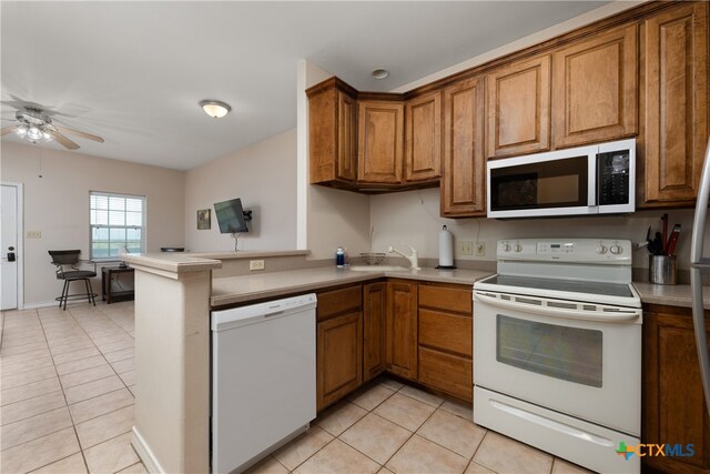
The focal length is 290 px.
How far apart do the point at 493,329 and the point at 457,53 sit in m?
2.12

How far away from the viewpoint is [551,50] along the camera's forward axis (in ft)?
5.82

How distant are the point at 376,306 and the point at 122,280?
571 cm

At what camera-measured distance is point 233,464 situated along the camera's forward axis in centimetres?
128

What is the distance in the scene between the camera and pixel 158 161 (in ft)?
18.5

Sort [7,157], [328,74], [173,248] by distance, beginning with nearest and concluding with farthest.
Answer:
[328,74] < [7,157] < [173,248]

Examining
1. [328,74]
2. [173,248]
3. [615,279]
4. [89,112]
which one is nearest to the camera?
[615,279]

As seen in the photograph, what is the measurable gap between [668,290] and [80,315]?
20.7 ft

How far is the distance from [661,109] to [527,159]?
2.02ft

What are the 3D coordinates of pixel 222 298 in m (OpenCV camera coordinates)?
(-0.57, 0.26, 1.24)

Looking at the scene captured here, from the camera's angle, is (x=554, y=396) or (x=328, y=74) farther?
(x=328, y=74)

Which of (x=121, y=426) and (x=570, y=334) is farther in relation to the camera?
(x=121, y=426)

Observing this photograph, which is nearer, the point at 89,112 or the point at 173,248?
the point at 89,112

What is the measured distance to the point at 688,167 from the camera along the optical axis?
1.42 m

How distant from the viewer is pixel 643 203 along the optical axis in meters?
1.52

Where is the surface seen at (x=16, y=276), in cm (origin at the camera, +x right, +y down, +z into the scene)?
(-533, 63, 452)

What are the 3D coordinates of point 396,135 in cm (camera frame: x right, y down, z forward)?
(35, -85, 243)

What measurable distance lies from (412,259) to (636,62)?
5.82 feet

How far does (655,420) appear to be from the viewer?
4.25 feet

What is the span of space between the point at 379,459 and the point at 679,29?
265 centimetres

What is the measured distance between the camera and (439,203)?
2.32 m

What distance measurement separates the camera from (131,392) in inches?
84.7

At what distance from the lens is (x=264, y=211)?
4555 millimetres
